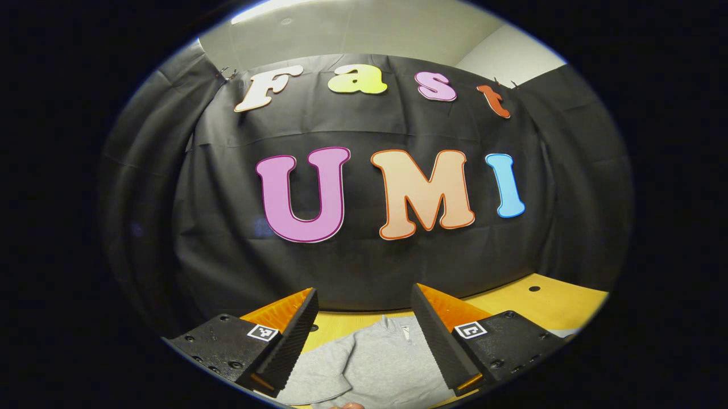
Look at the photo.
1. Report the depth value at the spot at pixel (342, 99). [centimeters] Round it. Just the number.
61
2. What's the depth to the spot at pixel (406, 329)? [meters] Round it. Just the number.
0.44
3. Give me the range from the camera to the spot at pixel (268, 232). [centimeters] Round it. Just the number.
55
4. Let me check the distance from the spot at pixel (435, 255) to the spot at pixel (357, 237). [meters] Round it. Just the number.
0.27
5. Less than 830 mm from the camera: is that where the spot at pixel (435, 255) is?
yes
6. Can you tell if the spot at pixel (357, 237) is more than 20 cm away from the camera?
yes
